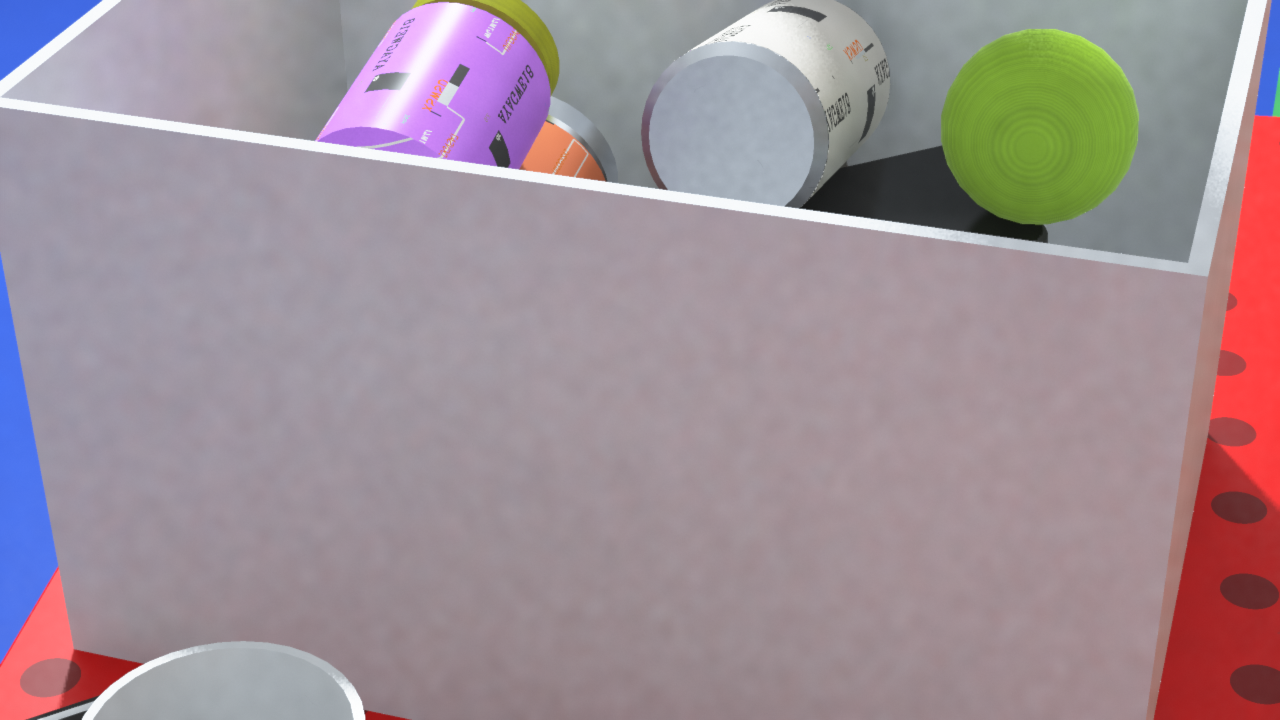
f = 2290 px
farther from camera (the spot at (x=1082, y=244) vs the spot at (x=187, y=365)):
The spot at (x=1082, y=244).
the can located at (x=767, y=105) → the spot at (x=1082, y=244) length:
20 centimeters.
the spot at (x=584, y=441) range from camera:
71 centimeters.
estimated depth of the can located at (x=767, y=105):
77 centimeters.
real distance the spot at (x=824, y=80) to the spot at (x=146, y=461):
26 centimeters.
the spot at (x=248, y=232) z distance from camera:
71 centimeters.
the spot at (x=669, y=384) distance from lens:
69 centimeters.
